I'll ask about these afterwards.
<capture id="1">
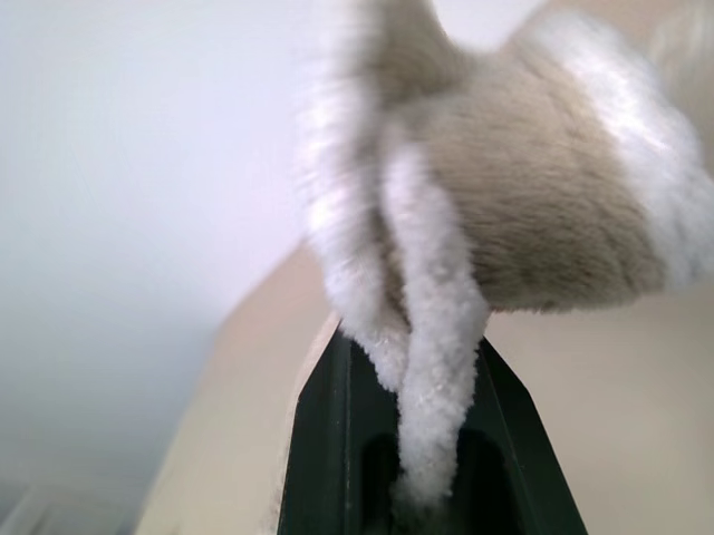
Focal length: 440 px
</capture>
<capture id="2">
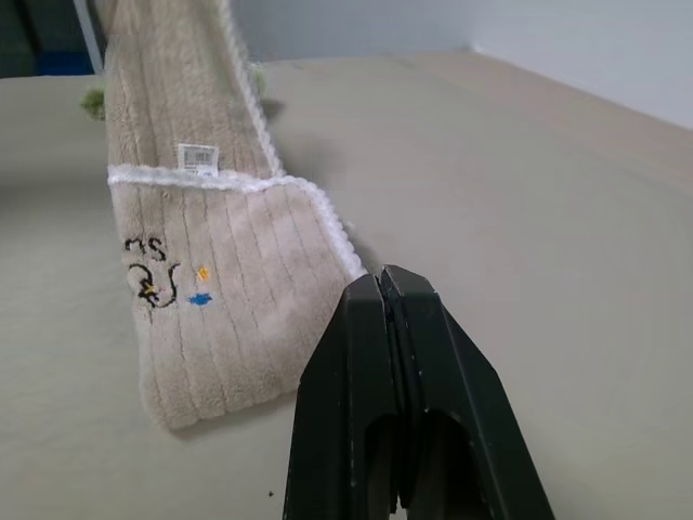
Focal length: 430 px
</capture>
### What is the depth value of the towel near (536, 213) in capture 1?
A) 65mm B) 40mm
A) 65mm

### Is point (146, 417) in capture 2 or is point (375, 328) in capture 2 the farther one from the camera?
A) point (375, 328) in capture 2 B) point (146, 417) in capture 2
B) point (146, 417) in capture 2

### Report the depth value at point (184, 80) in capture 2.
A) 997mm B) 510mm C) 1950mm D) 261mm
D) 261mm

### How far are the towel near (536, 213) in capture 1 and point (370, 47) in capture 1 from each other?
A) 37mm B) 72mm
A) 37mm

